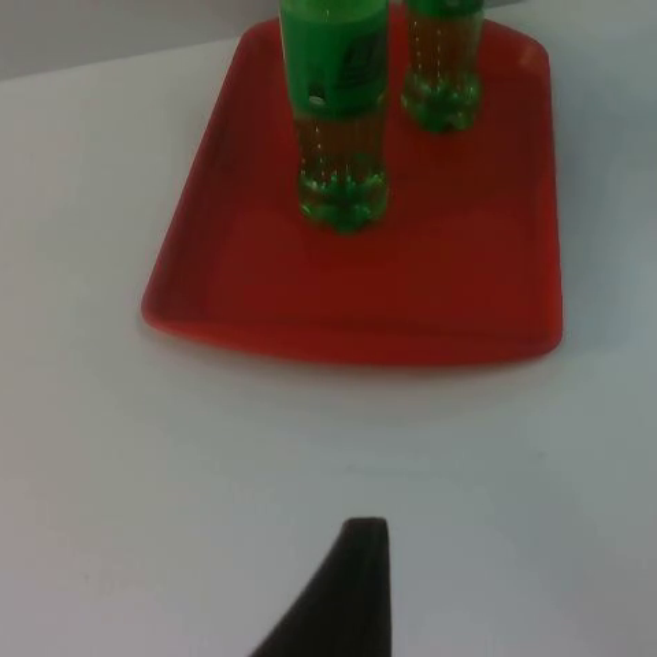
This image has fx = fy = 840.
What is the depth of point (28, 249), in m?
0.552
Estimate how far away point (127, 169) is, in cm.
60.9
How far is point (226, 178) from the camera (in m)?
0.594
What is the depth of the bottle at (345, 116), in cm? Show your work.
Actual size ≈ 5.5 cm
Edge pixels: (293, 116), (385, 116)
Size in the image = 385 − 293 = 92 px
Distance from the camera = focal length × actual size / size in the image = 840 × 5.5 / 92 = 50.2 cm
